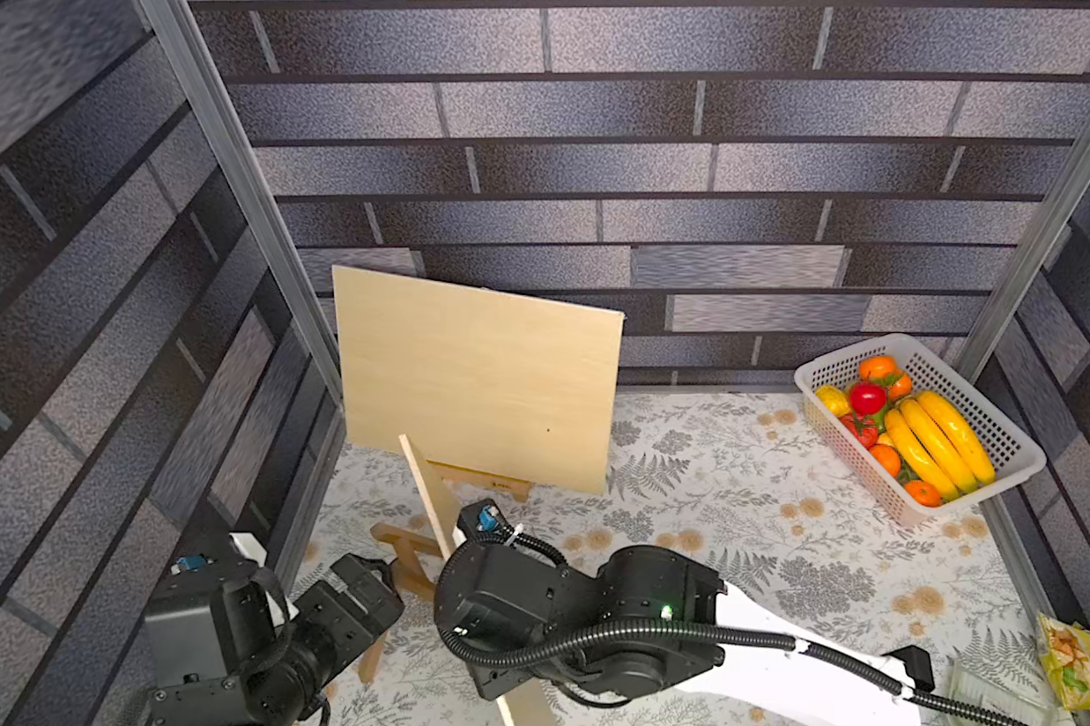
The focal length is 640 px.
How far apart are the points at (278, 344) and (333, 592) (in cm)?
70.8
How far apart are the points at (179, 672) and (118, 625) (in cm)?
46.4
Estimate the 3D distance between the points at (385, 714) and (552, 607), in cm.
58.6
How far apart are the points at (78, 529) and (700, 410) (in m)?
0.914
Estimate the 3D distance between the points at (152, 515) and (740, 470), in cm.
84.9
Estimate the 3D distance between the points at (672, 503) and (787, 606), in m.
0.246
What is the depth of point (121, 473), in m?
0.711
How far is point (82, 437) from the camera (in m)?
0.657
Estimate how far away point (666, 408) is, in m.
1.215
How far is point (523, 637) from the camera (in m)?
0.406
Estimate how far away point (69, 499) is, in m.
0.644
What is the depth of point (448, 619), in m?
0.397
